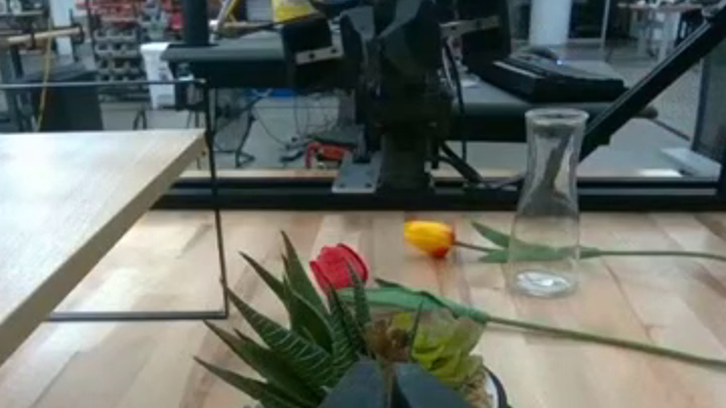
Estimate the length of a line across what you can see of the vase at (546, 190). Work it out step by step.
Real size: about 15.4 cm
Opposite edges: (541, 296), (550, 110)
Apparent size = sqrt((550 - 541)^2 + (296 - 110)^2) = 186 px
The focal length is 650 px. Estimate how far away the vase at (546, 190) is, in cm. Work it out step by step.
Distance = focal length * real size / apparent size = 650 * 15.4 / 186 = 53.8 cm
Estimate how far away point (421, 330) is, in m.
0.32
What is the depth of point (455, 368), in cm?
31.0
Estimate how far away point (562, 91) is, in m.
0.86
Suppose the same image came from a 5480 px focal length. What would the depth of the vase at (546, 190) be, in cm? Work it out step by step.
Distance = focal length * real size / apparent size = 5480 * 15.4 / 186 = 453.7 cm
